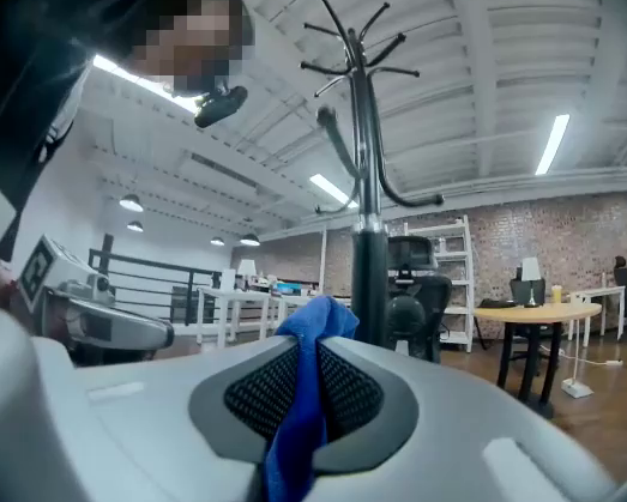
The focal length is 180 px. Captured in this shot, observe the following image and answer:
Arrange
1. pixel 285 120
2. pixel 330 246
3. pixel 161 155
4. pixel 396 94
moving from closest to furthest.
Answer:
pixel 396 94 < pixel 285 120 < pixel 161 155 < pixel 330 246

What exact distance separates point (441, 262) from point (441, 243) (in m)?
0.586

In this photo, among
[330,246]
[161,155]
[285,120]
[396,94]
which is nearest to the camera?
[396,94]

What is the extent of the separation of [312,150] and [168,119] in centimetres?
232.5

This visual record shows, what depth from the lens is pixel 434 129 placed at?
1955 millimetres

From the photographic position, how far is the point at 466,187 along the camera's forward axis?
8.352 ft

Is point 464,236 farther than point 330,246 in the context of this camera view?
No

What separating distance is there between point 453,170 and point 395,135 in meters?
1.491

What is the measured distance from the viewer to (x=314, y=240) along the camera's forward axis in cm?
511.2

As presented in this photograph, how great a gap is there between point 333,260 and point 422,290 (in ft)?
11.872

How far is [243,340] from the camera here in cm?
241.9

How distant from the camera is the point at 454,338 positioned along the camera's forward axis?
2.162 metres

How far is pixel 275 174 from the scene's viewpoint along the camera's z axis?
11.305 feet

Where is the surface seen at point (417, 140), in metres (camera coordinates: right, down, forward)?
(1.568, -1.641, 2.237)

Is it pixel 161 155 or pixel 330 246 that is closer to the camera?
pixel 161 155

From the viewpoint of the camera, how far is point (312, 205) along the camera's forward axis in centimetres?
435.1

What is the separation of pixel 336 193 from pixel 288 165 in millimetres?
1125

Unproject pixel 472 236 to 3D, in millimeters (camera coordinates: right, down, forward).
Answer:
(2864, -243, 2639)

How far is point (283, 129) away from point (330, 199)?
92.66 inches

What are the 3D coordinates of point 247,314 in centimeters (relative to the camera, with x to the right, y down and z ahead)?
(-123.5, 120.1, 319.3)

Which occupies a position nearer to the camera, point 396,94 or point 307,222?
point 396,94

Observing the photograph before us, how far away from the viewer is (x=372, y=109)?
1.001 feet

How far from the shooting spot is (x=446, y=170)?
275.0 cm
